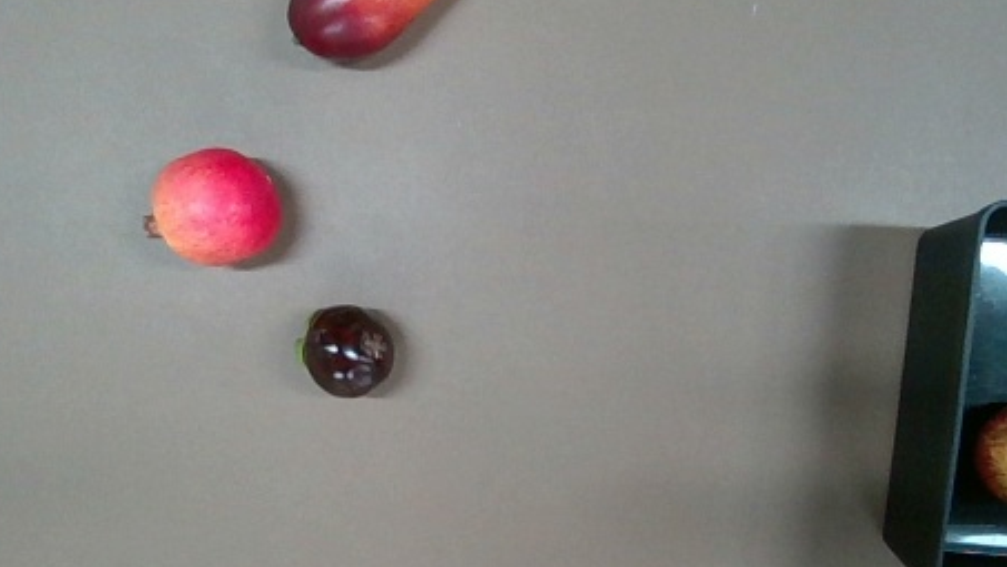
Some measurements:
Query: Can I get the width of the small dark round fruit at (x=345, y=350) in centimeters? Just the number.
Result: 6.2
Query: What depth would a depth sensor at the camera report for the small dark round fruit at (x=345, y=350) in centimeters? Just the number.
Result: 55.6
